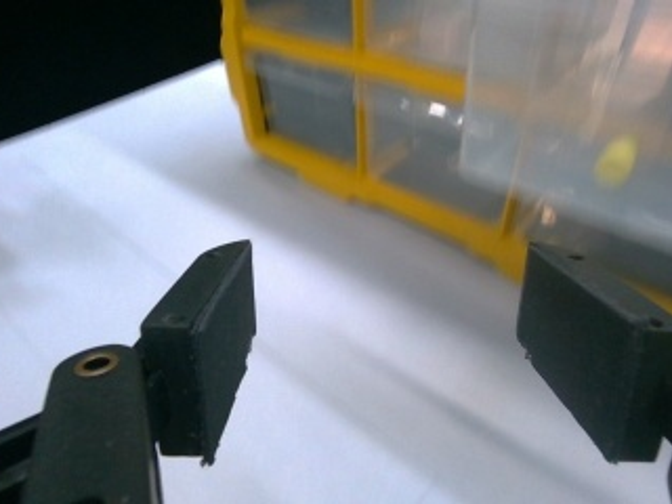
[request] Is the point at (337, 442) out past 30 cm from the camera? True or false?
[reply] False.
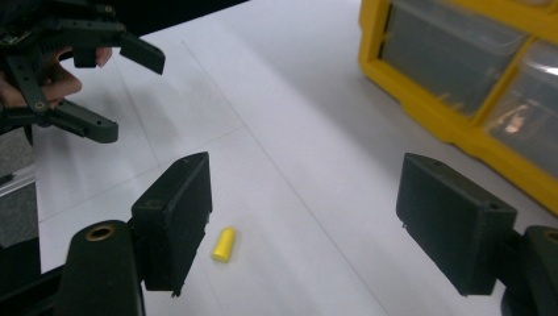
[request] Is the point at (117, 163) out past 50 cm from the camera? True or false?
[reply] False.
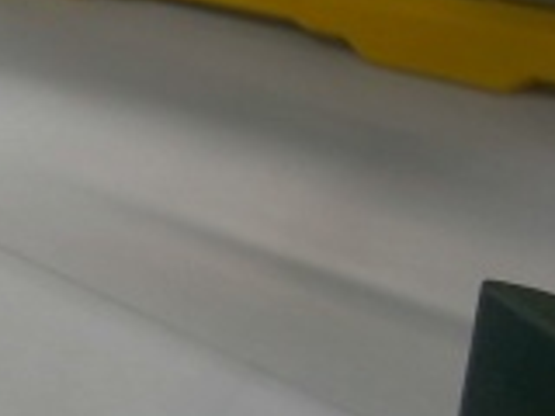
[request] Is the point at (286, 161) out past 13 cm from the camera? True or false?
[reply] True.
